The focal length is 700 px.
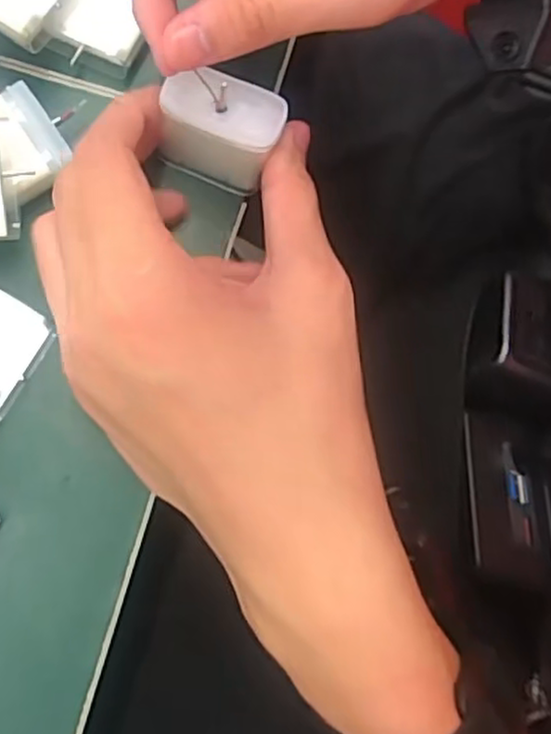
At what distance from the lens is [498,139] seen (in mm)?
418

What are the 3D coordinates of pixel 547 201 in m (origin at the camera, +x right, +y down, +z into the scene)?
(0.130, -0.085, 0.363)

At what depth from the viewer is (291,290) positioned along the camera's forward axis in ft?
0.711

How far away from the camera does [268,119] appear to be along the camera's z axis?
0.220 m

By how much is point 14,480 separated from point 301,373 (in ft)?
0.361

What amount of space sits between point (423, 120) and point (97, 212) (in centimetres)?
29.2

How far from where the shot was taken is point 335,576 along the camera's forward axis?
21.1 cm

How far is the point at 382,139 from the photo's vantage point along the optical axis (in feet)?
1.397

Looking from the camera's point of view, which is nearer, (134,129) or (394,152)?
(134,129)

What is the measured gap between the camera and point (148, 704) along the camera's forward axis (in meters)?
0.344

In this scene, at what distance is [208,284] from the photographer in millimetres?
197

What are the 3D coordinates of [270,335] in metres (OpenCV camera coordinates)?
(-0.002, -0.011, 0.205)

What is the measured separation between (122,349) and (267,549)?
6.8 centimetres

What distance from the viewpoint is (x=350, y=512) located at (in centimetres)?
20.8

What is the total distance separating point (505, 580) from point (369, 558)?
16.2cm

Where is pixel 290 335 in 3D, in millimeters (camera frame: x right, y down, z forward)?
(3, -11, 209)

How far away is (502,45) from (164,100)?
0.469 ft

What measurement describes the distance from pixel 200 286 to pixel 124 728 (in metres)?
0.233

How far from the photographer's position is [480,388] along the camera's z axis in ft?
1.211
